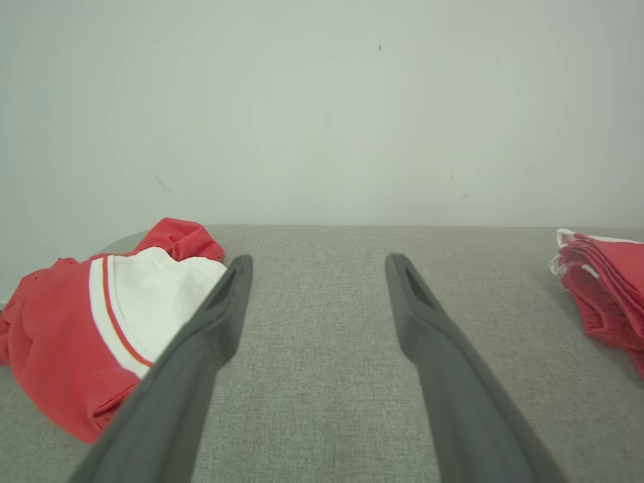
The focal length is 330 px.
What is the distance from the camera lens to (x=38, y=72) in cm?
54.2

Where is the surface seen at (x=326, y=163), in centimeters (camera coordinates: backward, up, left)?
(-60.6, 14.3, -0.9)

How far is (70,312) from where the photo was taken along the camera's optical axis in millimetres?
228

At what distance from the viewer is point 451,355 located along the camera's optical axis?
7.2cm

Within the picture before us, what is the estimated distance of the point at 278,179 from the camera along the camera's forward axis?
0.617m

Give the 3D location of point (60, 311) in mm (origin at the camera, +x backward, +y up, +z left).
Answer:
(-226, -51, 190)

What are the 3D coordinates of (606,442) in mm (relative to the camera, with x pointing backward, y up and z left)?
(-190, -125, -177)

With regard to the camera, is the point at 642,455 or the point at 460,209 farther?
the point at 460,209

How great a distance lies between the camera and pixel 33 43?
1.720 ft

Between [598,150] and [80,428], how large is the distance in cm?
81.8

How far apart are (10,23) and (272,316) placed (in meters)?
0.681

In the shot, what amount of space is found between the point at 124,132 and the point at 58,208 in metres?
0.227

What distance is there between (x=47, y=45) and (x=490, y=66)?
738mm

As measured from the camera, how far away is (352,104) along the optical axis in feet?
1.858

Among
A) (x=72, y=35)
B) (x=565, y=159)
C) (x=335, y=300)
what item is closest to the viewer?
(x=335, y=300)

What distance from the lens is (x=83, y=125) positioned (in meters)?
0.576

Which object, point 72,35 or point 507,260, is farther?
point 72,35

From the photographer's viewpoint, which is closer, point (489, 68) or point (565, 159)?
point (489, 68)

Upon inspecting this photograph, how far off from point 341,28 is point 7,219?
29.86 inches

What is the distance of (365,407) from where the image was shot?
0.693 feet

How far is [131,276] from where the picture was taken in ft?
0.902

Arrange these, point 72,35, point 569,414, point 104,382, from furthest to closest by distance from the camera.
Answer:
point 72,35
point 569,414
point 104,382

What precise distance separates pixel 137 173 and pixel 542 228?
0.696m
